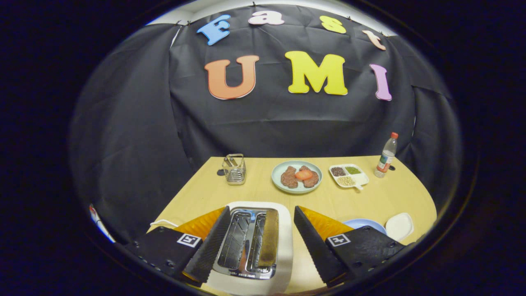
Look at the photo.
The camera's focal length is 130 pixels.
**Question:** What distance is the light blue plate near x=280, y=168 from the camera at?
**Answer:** around 57.0 centimeters

